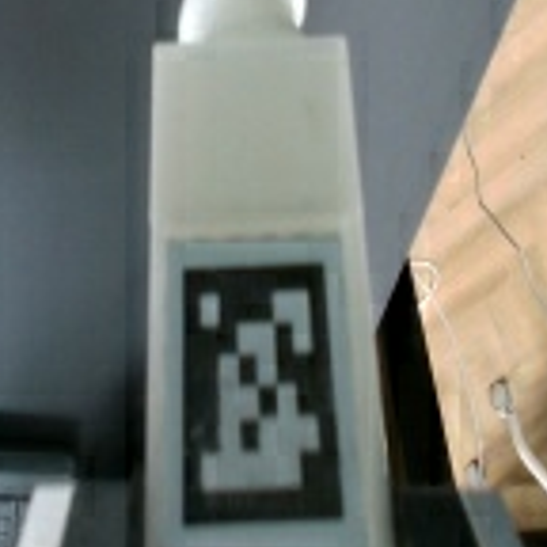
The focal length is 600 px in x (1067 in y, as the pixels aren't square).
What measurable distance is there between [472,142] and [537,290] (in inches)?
22.54

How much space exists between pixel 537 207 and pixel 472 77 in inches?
66.08

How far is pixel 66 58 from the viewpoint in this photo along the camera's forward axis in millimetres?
291

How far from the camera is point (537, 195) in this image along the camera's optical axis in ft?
6.09

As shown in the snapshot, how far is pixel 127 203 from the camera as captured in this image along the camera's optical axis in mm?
350

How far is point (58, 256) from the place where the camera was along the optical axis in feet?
1.20

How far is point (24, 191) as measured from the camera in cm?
33.2

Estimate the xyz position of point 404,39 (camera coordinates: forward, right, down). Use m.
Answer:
(0.324, 0.070, -0.070)

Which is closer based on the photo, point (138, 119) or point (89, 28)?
point (89, 28)

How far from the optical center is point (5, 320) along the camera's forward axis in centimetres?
38.8

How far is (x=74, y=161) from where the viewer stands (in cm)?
32.7

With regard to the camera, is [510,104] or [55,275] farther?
[510,104]

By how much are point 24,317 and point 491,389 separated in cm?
223.3

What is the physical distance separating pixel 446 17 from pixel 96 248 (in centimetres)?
21.6

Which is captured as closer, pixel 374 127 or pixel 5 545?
pixel 374 127

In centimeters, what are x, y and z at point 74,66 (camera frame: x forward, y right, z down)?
(29.4, -10.1, -5.9)

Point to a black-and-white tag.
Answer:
(260, 415)

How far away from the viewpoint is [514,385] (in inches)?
93.73
